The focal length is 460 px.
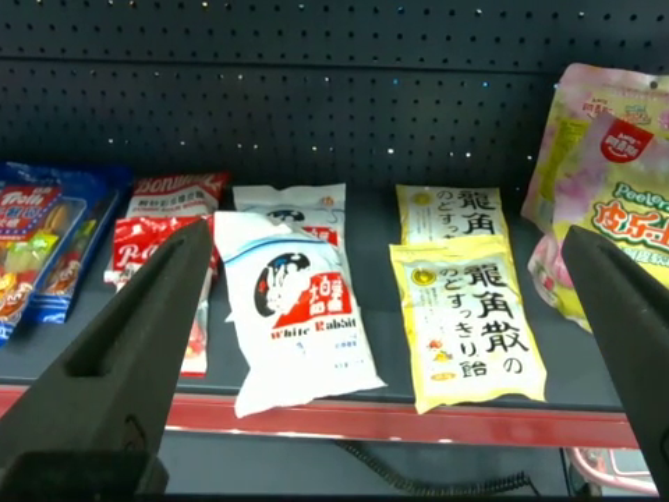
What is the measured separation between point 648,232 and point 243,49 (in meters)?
0.38

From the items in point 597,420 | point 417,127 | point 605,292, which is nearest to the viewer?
point 605,292

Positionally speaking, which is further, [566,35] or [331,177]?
[331,177]

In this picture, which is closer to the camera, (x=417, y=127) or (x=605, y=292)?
(x=605, y=292)

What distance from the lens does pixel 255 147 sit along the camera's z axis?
51.0 centimetres

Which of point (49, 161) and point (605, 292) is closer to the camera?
point (605, 292)

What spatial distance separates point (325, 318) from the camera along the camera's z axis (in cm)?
37.7

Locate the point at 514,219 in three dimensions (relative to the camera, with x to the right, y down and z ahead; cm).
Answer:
(19.8, -3.4, 49.2)

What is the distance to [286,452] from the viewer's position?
696 mm

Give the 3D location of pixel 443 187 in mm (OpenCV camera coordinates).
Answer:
(126, -72, 518)

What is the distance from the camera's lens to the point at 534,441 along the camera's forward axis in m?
0.38

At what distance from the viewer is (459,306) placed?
1.325 ft

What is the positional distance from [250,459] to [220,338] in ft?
1.20

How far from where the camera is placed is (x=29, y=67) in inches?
18.32

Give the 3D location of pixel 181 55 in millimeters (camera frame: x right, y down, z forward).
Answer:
(-143, -184, 435)

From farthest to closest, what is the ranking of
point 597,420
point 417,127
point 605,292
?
point 417,127, point 597,420, point 605,292

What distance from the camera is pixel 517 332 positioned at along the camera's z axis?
0.39 metres

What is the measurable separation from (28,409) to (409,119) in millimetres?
437

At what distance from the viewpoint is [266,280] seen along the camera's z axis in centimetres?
39.6

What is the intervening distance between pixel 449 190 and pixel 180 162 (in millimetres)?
309

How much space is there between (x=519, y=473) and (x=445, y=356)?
0.41 m

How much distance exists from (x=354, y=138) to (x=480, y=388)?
0.28 meters

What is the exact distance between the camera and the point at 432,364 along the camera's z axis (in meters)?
0.38
